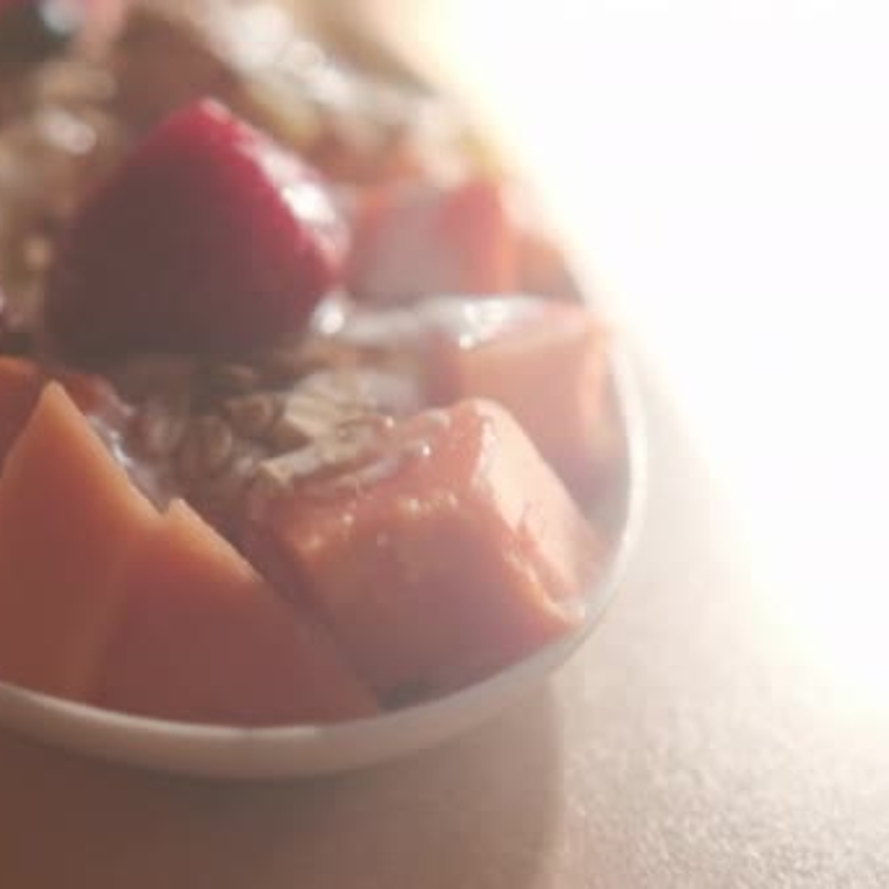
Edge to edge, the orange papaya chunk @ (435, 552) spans three centimetres.
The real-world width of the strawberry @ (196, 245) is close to four centimetres.
